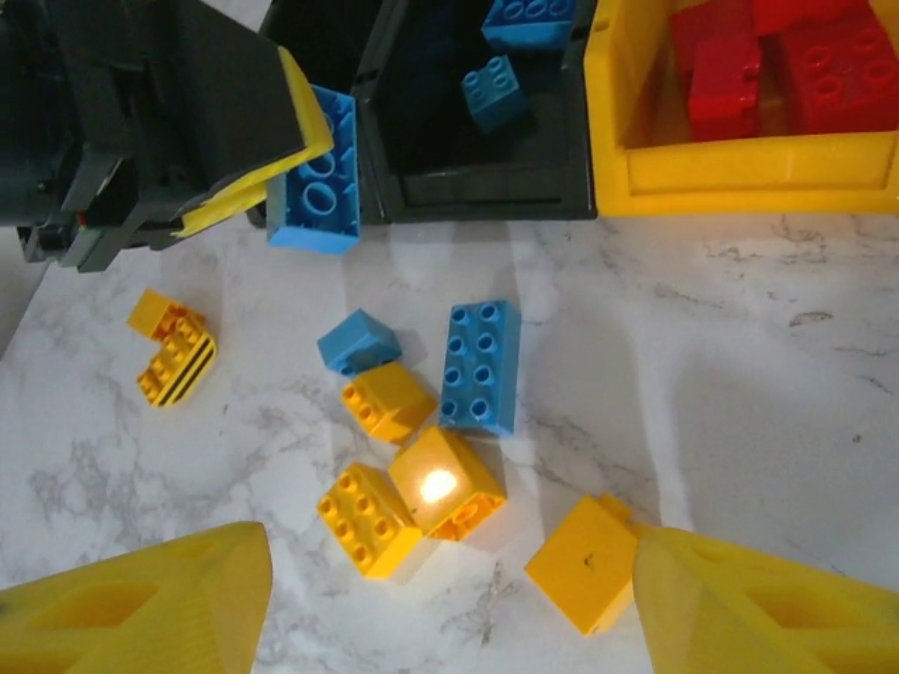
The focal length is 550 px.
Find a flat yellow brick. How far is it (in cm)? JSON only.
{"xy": [587, 563], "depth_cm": 19.9}
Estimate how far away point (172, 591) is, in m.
0.07
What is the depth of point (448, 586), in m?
0.25
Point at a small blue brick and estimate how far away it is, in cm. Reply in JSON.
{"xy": [358, 341], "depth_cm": 29.0}
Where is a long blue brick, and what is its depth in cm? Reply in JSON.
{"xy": [481, 364], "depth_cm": 26.4}
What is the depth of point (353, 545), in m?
0.26
